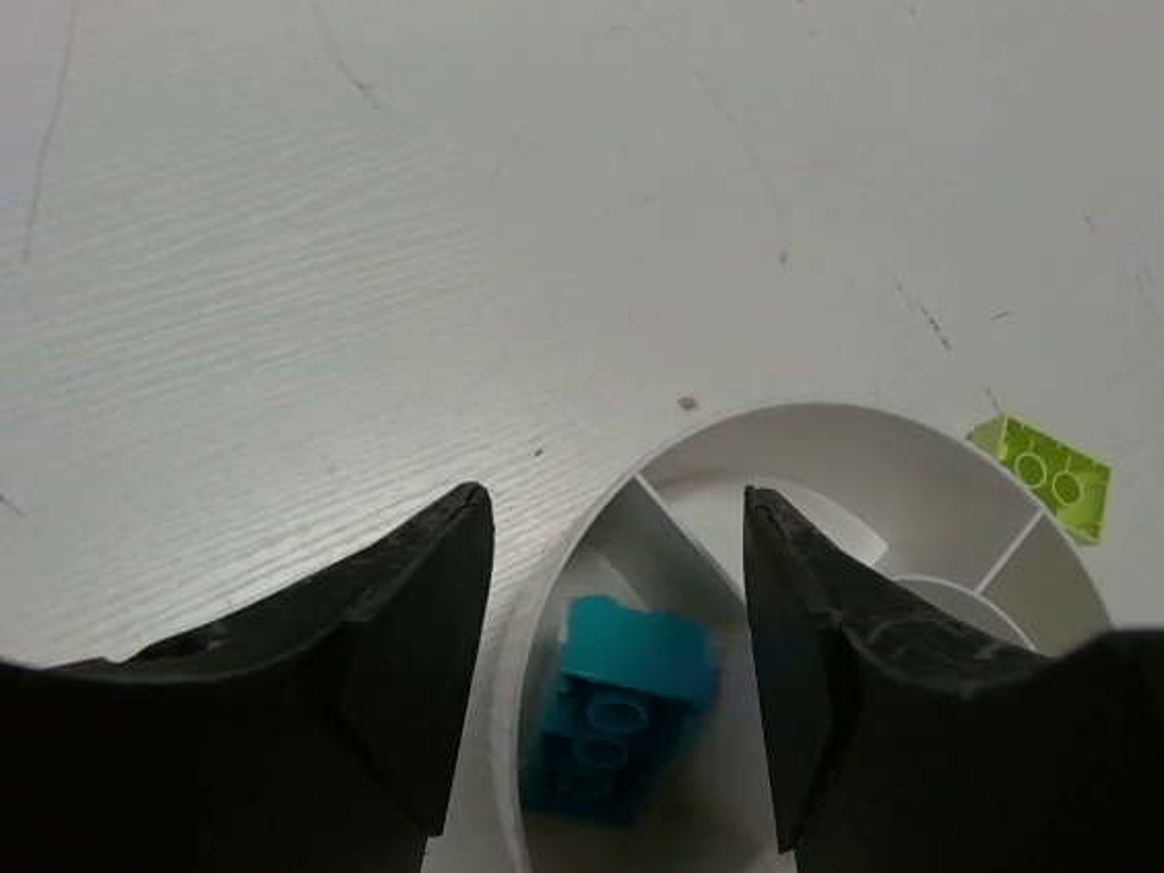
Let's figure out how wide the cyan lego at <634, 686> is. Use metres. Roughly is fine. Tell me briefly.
Around 0.03 m across.
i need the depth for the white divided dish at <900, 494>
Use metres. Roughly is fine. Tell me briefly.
0.23 m or so.
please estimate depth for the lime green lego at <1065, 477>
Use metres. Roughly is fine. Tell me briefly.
The depth is 0.29 m.
